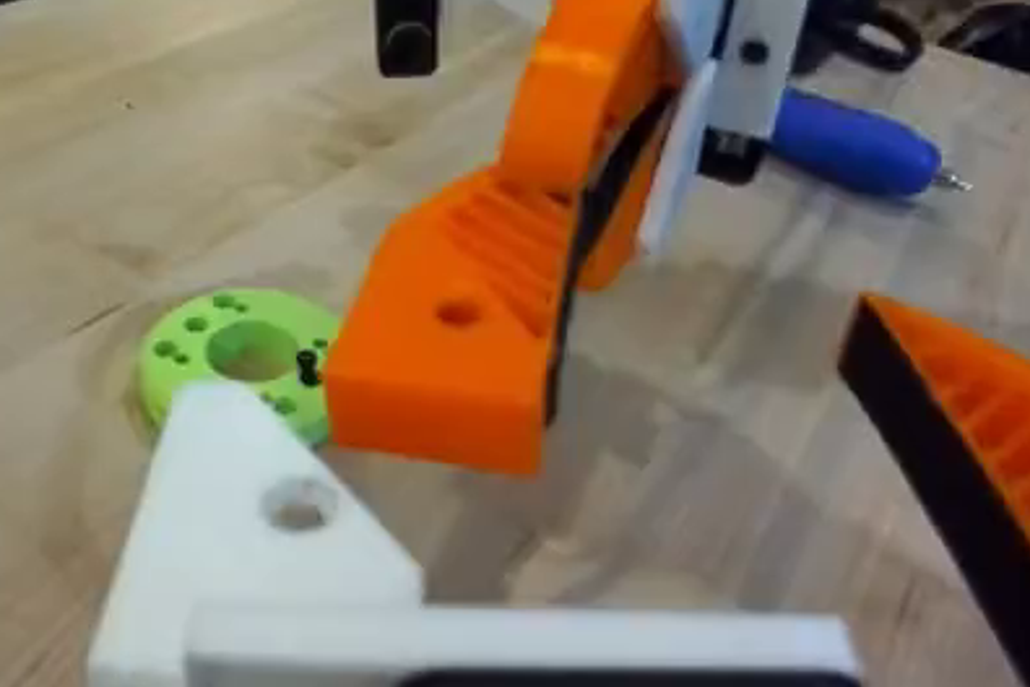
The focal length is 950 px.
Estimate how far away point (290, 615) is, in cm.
9.2
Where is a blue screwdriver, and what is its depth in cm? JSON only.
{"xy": [851, 139], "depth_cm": 58.8}
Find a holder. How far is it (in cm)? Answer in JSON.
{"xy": [185, 355], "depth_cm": 38.2}
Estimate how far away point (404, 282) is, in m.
0.176
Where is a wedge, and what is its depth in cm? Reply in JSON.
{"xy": [461, 318], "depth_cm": 17.2}
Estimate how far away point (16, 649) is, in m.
0.295
